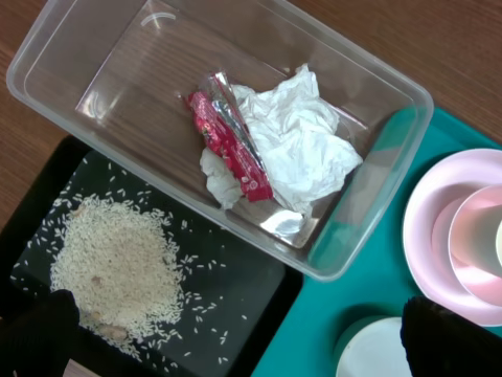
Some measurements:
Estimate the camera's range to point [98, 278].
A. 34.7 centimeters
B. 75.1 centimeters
A. 34.7 centimeters
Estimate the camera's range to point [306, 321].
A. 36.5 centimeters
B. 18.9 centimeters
A. 36.5 centimeters
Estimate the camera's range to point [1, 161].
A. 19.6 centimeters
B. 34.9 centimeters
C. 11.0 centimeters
B. 34.9 centimeters
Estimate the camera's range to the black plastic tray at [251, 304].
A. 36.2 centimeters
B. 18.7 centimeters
A. 36.2 centimeters
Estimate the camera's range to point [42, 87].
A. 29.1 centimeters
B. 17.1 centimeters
A. 29.1 centimeters
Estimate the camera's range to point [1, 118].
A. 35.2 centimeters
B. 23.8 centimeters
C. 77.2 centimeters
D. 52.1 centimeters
A. 35.2 centimeters
